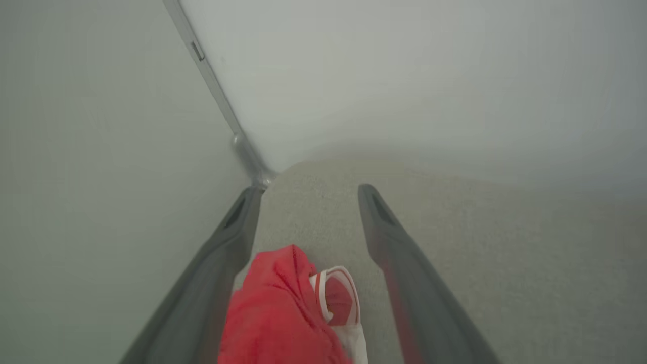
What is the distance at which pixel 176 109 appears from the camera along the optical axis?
0.486 meters

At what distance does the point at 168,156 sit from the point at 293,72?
30.1 cm

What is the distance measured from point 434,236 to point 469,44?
0.268 m

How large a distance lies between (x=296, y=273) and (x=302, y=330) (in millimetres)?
62

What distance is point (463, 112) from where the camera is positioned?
0.407m

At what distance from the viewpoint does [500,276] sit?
9.84 inches

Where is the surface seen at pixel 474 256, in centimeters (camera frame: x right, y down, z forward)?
(16.8, 9.1, 27.0)

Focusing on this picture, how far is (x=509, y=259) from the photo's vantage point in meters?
0.263

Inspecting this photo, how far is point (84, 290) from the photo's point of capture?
0.404m

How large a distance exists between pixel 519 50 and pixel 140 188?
0.651 metres

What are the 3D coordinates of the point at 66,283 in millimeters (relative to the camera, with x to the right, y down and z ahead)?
(-418, 179, 381)

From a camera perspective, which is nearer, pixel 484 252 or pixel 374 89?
pixel 484 252

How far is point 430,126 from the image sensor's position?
1.477 feet

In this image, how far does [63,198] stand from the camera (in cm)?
36.9

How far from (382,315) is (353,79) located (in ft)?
1.213

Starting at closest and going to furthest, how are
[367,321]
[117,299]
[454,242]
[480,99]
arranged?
[367,321] < [454,242] < [480,99] < [117,299]

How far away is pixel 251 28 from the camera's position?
0.447m

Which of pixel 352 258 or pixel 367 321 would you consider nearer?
pixel 367 321

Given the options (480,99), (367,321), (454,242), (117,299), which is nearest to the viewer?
(367,321)

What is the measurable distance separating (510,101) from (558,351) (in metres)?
0.322

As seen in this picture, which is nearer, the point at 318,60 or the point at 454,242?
the point at 454,242

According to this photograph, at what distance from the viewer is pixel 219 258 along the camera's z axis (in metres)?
0.071

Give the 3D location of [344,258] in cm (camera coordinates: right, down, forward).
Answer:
(2.6, 9.8, 28.7)
